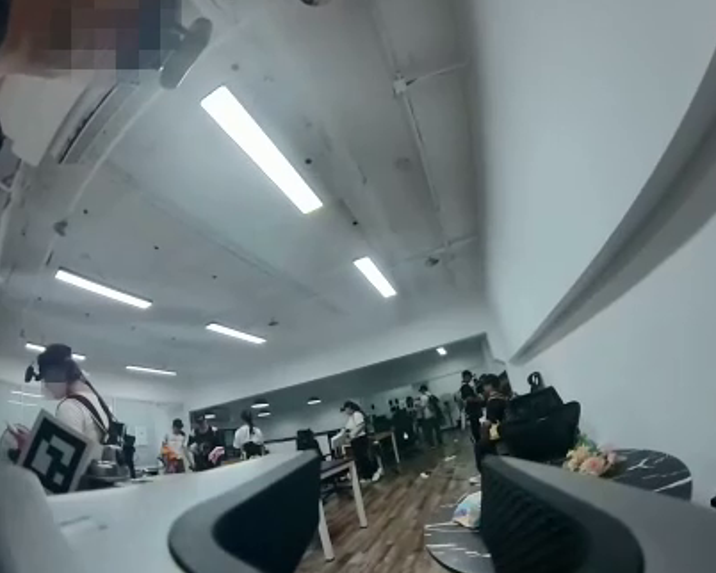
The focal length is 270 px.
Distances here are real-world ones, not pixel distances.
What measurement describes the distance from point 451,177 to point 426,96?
92.0cm

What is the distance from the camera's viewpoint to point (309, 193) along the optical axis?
2194mm

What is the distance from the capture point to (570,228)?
1023 millimetres

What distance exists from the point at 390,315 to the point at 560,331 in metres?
3.382

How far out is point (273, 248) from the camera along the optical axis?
3568mm

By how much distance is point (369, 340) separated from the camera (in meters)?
4.986

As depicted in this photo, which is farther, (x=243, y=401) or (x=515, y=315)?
(x=243, y=401)

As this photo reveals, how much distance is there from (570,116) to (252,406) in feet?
21.032

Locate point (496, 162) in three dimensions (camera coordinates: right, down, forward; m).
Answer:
(0.993, -0.958, 1.787)

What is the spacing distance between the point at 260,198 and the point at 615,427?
360.4cm

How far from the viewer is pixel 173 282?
3.894 m

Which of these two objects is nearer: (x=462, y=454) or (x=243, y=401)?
(x=462, y=454)

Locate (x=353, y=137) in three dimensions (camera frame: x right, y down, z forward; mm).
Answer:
(-67, -1329, 2309)

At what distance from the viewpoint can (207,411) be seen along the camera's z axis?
5234 mm

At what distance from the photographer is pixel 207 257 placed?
3557 millimetres

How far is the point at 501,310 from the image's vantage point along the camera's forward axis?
128.61 inches

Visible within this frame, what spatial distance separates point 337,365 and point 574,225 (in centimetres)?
465.5

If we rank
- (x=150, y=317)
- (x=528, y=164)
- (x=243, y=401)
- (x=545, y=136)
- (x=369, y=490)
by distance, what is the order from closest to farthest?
(x=545, y=136)
(x=528, y=164)
(x=369, y=490)
(x=150, y=317)
(x=243, y=401)

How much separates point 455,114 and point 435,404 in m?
4.757

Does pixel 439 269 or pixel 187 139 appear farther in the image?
pixel 439 269

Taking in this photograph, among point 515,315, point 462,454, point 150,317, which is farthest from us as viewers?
point 150,317

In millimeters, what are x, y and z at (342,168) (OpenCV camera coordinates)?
(-165, -1161, 2597)

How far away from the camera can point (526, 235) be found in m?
1.652
